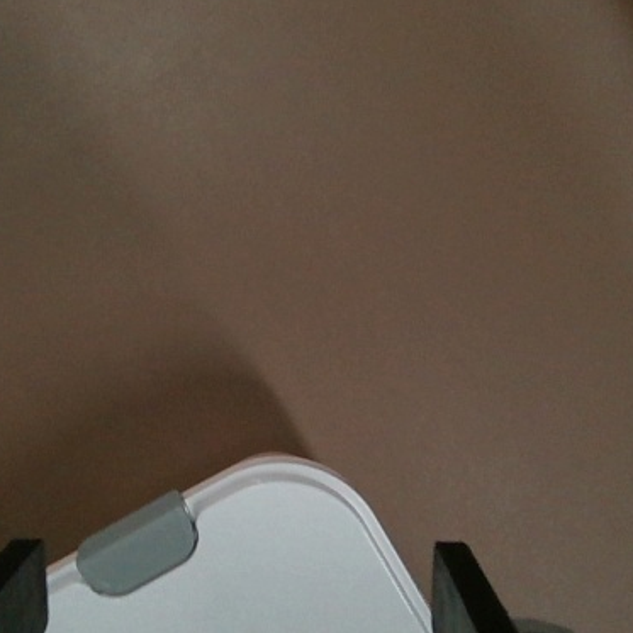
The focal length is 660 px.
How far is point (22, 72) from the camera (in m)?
0.49
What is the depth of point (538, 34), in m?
0.50
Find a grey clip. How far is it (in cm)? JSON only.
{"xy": [151, 540], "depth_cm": 34.5}
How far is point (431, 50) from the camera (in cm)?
49.6
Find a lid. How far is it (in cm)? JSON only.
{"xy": [258, 601], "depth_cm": 35.4}
